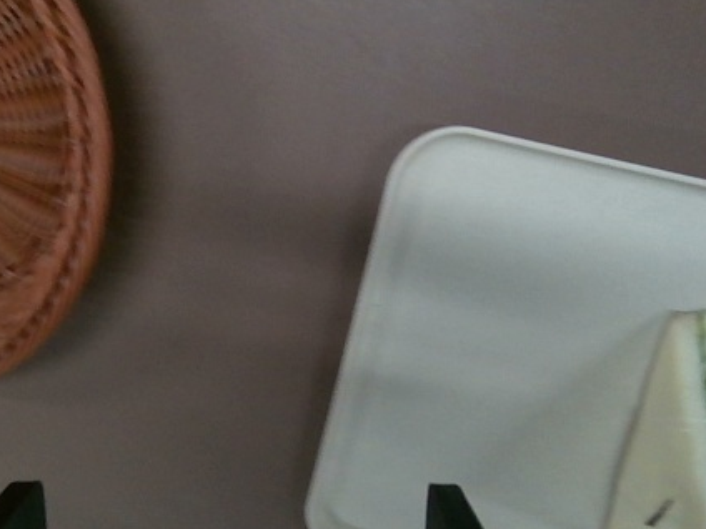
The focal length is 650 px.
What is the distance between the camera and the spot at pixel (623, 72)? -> 32.0 centimetres
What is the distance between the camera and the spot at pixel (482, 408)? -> 36.9 centimetres
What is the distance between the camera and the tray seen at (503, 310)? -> 35.4 centimetres
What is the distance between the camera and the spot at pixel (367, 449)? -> 38.1 centimetres
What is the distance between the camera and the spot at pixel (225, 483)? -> 39.7 centimetres
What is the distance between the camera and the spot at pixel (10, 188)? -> 34.5 centimetres
